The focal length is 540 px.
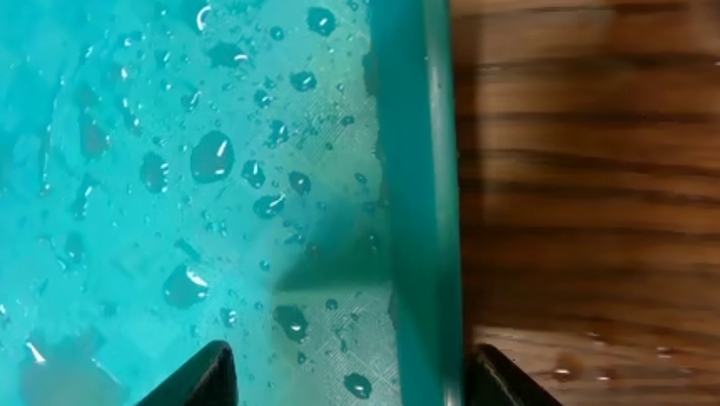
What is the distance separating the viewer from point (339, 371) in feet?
0.377

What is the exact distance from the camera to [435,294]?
104 mm

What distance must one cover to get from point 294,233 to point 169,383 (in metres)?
0.041

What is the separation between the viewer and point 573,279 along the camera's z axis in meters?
0.104

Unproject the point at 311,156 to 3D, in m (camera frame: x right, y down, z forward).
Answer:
(-0.009, -0.009, 0.105)

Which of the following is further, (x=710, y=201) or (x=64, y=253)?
(x=64, y=253)

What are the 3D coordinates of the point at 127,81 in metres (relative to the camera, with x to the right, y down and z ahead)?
(-0.048, -0.025, 0.110)

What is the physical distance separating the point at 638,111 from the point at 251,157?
7.2 cm

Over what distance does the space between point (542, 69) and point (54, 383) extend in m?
0.135

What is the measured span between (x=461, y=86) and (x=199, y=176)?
0.056 meters

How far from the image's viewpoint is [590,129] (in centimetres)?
9.6

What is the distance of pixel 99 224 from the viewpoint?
0.120m

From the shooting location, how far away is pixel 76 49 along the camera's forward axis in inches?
4.34

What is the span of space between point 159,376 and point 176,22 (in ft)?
0.264

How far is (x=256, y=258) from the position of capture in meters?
0.113

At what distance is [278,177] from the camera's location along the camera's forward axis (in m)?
0.108

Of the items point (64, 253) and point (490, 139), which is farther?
point (64, 253)

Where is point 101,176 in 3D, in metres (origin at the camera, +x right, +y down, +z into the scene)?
(-0.057, -0.006, 0.117)

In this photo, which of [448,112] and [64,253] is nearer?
[448,112]

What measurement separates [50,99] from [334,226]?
6.8 centimetres

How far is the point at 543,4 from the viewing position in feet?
0.302
